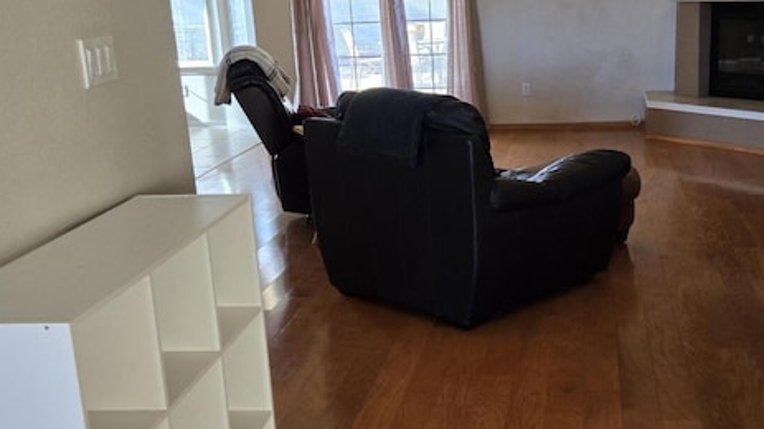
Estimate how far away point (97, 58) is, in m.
2.094
